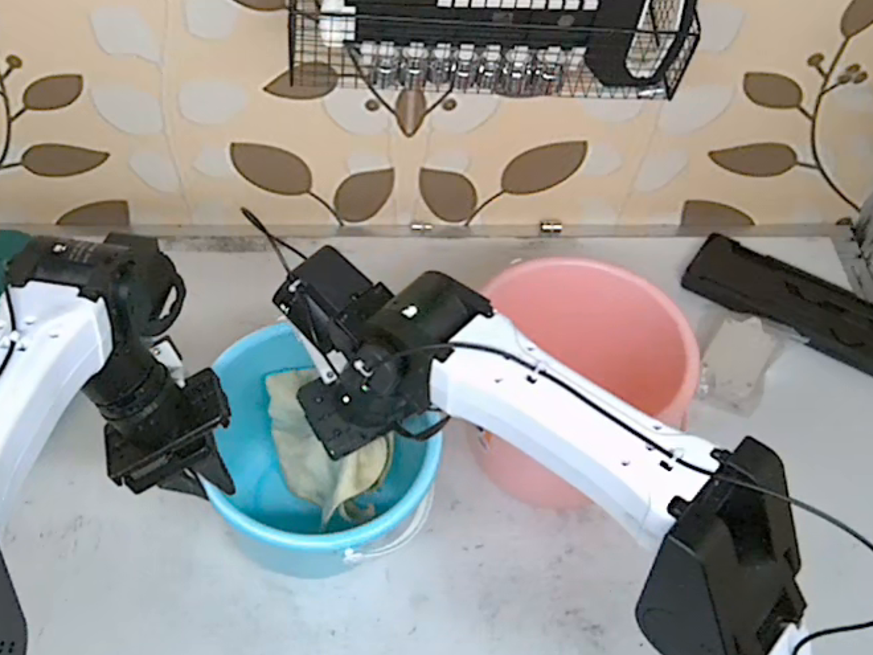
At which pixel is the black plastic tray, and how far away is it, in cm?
(868, 336), 109.3 cm
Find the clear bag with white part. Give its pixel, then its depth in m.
(733, 377), 1.039 m
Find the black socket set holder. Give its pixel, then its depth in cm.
(631, 17), 84.7 cm
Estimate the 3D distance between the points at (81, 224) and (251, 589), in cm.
55.7
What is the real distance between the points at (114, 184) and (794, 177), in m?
0.841
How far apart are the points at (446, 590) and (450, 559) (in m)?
0.033
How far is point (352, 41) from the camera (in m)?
0.867
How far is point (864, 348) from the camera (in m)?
1.090
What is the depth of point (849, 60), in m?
1.071
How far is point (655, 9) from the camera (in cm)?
83.0
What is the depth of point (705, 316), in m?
1.135
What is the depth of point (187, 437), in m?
0.734
